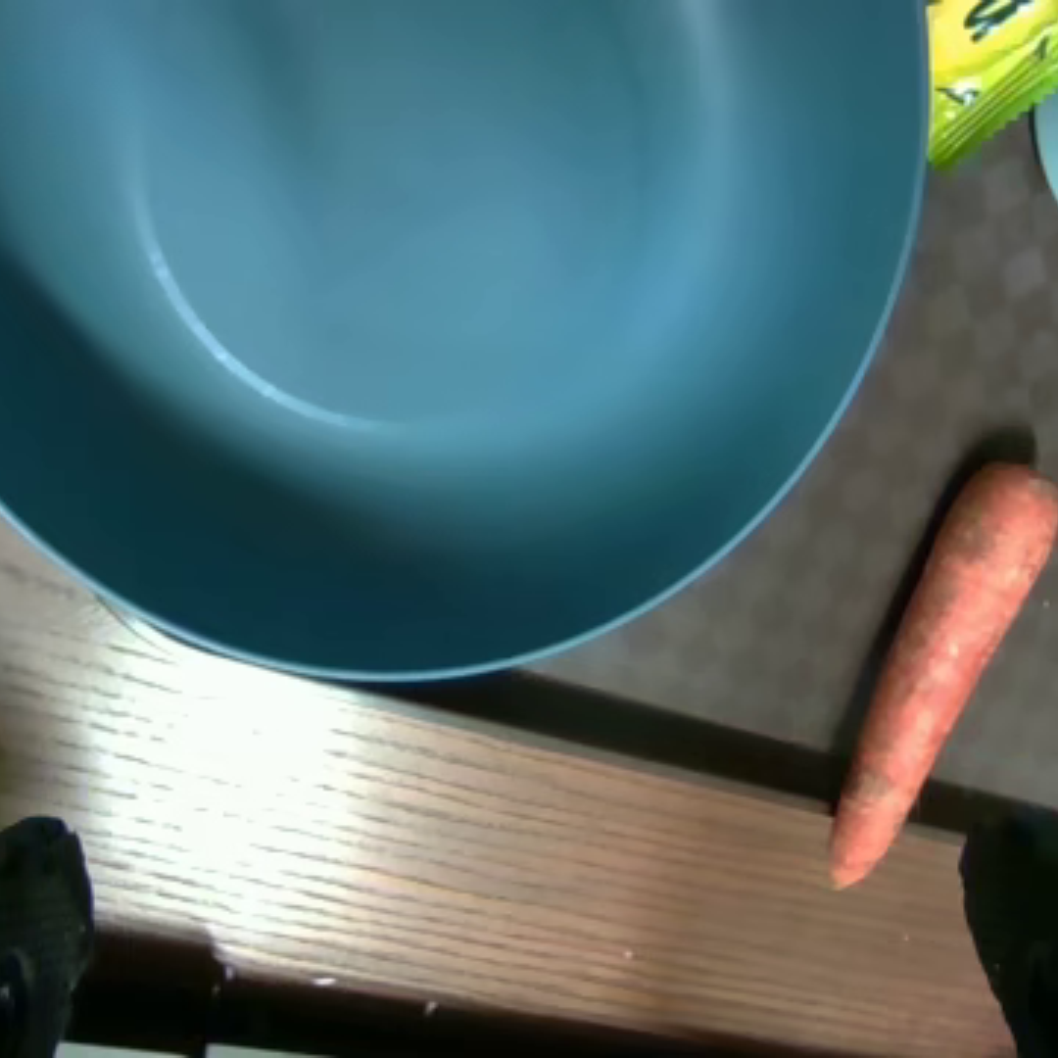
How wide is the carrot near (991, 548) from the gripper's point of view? 2.4 centimeters.
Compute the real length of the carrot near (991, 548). 13.3 centimeters.
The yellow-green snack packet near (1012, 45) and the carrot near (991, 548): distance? 12.6 centimeters.
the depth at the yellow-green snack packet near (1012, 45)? 20.2 centimeters.
